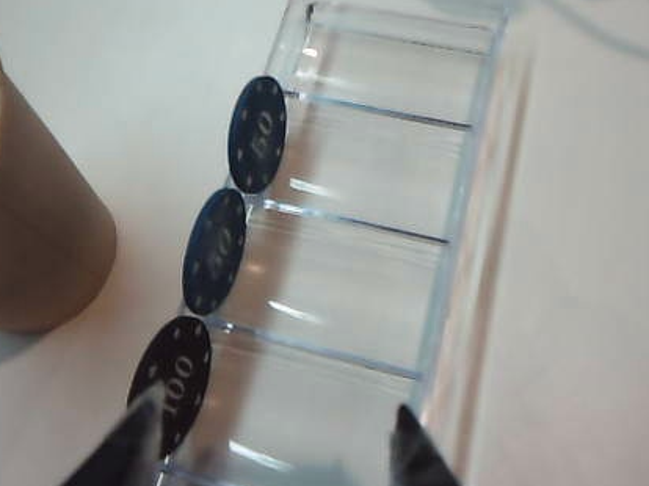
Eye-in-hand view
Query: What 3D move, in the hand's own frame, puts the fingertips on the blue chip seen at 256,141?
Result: left by 19 mm, then down by 28 mm, then forward by 133 mm
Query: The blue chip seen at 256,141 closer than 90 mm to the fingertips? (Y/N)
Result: N
